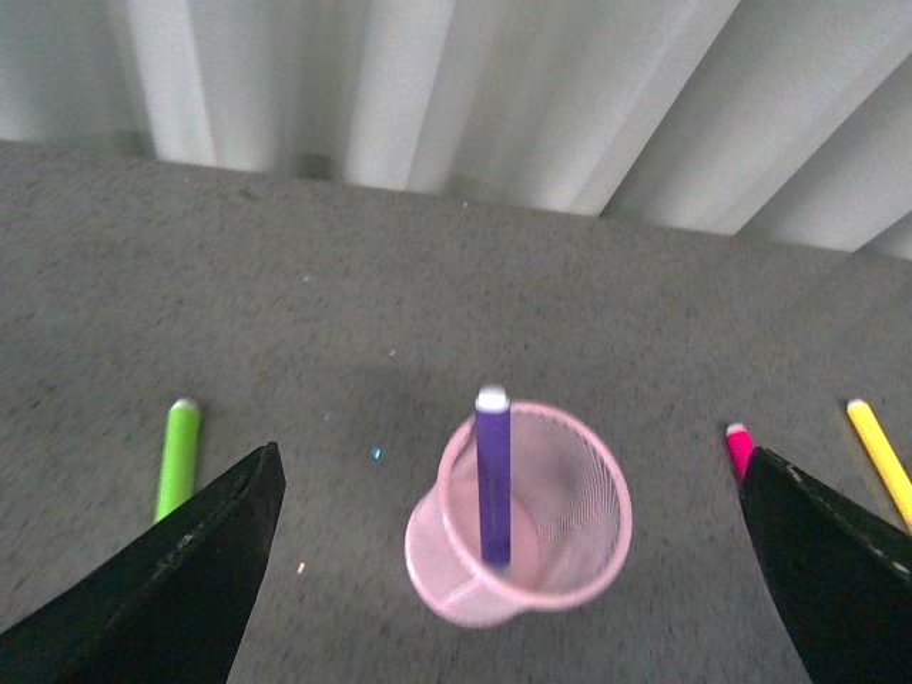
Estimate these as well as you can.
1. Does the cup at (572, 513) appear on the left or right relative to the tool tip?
The answer is right.
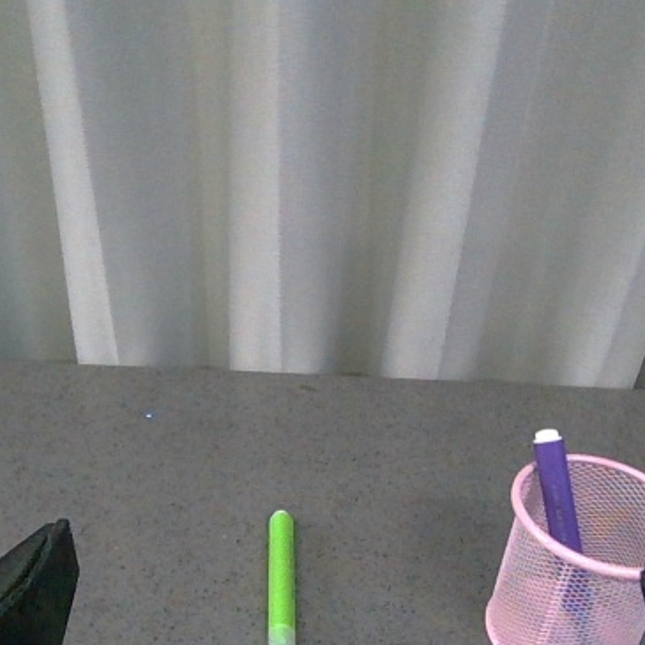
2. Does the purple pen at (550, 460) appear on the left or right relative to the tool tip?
The answer is right.
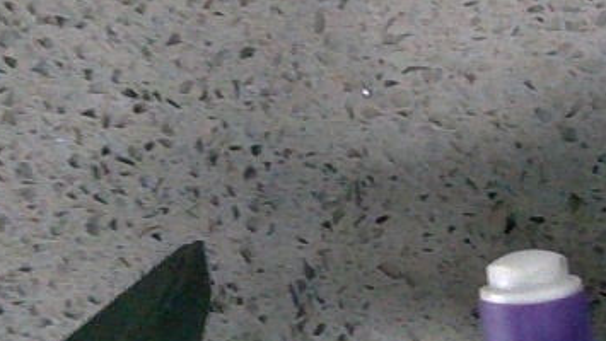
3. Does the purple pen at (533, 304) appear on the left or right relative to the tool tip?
The answer is right.
